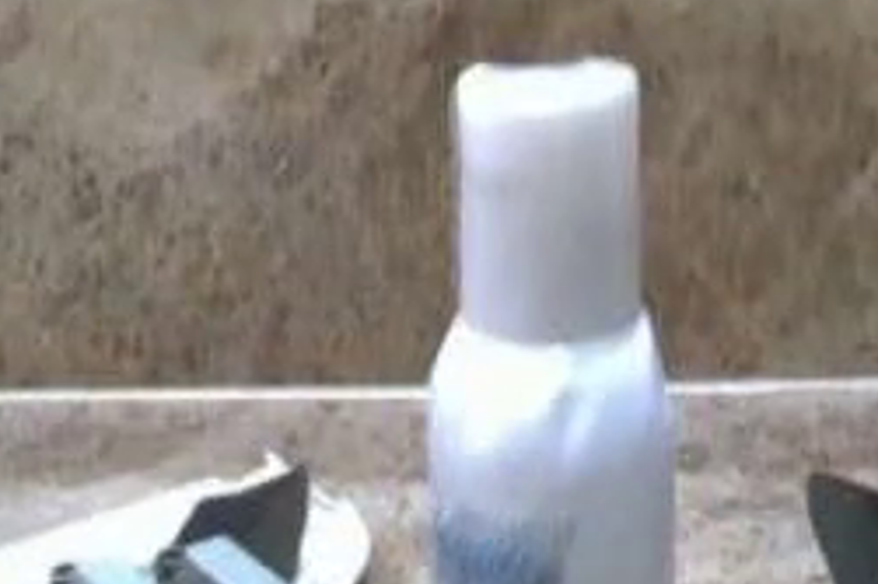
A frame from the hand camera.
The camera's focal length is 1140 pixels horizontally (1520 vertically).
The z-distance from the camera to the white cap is 16.3 cm.
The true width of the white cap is 2.7 cm.
